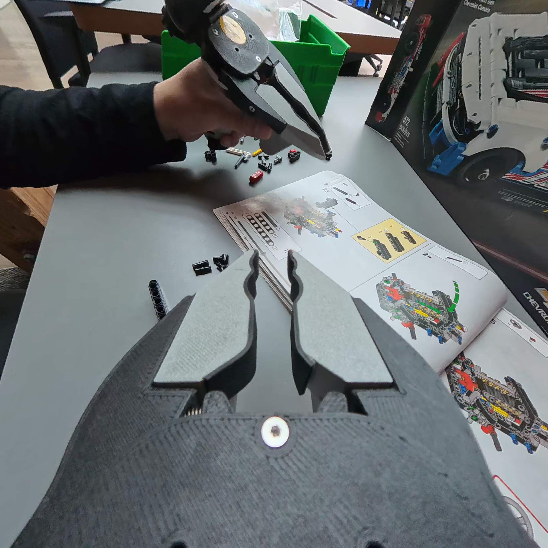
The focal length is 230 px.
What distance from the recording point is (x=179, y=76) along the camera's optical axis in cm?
23.7

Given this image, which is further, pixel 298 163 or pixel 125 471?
pixel 298 163

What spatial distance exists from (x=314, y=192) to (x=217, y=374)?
0.973 ft

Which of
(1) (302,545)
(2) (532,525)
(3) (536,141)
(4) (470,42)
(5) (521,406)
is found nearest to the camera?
(1) (302,545)

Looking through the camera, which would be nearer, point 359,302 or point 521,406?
point 359,302

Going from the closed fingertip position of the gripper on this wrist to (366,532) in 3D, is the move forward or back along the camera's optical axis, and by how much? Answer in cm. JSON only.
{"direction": "back", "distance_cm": 11.5}

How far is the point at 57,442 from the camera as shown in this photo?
5.86 inches

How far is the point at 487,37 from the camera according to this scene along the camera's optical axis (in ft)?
0.856

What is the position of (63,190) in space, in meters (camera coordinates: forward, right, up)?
(0.273, -0.249, 0.099)

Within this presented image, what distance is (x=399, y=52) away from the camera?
1.186ft

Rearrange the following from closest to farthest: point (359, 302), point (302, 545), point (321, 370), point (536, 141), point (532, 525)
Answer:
point (302, 545)
point (321, 370)
point (359, 302)
point (532, 525)
point (536, 141)

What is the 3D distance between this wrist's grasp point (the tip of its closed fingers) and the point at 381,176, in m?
0.298

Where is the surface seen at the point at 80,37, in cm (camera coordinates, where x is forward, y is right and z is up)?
(82.5, -69.3, 84.9)

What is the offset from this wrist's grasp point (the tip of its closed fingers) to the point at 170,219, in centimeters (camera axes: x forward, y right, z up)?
(11.2, -11.9, 4.9)

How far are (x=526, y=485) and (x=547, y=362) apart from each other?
112 millimetres

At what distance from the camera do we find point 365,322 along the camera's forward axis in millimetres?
84

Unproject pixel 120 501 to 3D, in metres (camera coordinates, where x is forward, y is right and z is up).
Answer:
(0.040, -0.027, -0.040)

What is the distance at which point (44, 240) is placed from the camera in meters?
0.232

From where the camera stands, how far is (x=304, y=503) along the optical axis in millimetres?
40

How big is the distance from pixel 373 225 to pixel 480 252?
135 mm

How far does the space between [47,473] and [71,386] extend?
0.049 m

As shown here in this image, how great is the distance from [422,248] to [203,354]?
279 millimetres

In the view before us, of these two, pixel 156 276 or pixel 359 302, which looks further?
pixel 156 276

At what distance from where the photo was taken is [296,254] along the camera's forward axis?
0.127 meters

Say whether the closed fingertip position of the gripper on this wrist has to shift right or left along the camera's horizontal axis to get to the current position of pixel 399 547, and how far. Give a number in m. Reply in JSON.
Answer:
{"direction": "right", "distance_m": 0.020}

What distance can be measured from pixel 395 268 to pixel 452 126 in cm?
23.3

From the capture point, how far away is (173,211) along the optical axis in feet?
0.891
